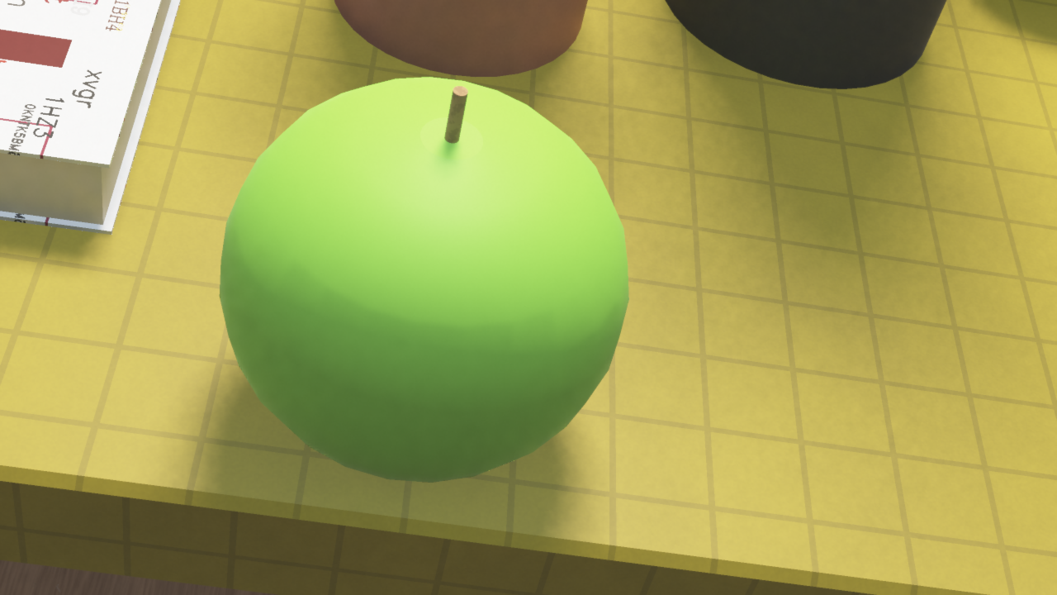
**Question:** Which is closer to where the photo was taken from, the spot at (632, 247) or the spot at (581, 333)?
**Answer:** The spot at (581, 333).

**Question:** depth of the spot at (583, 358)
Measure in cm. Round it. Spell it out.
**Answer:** Twenty-six centimetres.

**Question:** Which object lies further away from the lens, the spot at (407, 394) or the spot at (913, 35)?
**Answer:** The spot at (913, 35).

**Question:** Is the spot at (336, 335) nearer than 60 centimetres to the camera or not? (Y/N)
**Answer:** Y.

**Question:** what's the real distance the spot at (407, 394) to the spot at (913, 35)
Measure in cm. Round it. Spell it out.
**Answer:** Twenty-one centimetres.

